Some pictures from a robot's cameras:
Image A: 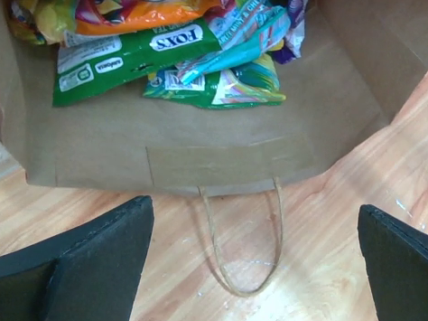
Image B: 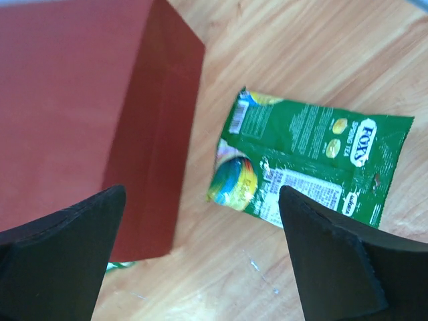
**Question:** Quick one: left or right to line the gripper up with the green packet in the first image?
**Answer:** left

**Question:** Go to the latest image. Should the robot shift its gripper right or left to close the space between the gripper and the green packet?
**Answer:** right

